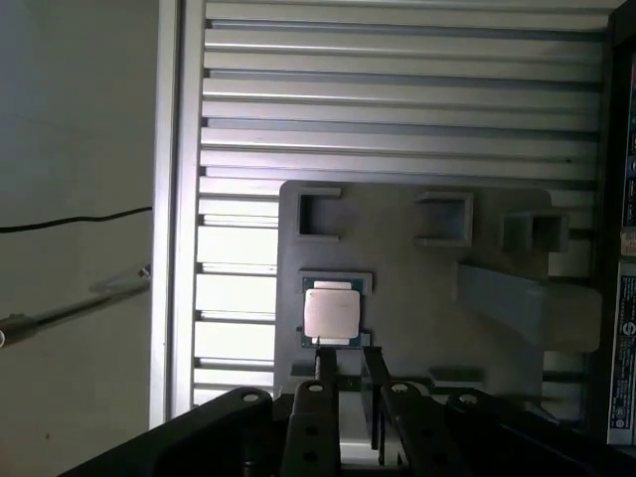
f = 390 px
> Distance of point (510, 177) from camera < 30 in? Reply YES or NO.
YES
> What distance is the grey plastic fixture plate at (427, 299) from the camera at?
approx. 12.4 in
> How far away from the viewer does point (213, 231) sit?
approx. 12.7 in
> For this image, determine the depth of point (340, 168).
approx. 12.6 in
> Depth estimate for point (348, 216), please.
approx. 12.3 in
